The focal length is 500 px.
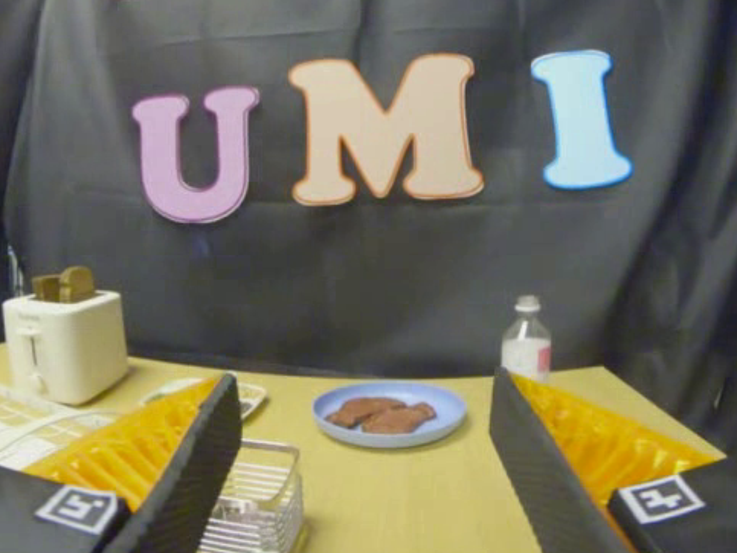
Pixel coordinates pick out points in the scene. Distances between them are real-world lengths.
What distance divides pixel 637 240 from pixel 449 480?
0.607 m

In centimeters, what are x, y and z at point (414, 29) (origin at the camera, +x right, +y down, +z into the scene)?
(9.3, -56.0, 88.1)

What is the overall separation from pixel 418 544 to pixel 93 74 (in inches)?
48.93

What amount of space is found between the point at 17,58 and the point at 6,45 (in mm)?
58

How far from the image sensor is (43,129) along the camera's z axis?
1014 mm

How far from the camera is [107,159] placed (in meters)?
1.006

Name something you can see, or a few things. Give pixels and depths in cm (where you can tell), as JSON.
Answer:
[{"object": "blue plate", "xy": [391, 414], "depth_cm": 62.3}, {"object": "small clear bottle", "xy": [525, 336]}, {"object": "small wire basket", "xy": [255, 509]}, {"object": "white toaster", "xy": [67, 342], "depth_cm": 59.4}]

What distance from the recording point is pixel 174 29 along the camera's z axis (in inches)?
37.80

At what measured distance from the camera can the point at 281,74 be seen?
3.059 ft

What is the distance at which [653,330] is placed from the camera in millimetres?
826

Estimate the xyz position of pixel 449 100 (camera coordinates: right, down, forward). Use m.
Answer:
(0.155, -0.379, 0.883)

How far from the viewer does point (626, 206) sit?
0.822 metres

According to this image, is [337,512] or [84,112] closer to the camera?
[337,512]

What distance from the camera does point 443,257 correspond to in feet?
3.002

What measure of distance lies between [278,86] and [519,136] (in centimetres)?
49.8

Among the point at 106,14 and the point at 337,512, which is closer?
the point at 337,512

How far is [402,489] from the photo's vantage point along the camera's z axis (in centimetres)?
46.3

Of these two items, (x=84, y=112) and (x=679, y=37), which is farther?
(x=84, y=112)
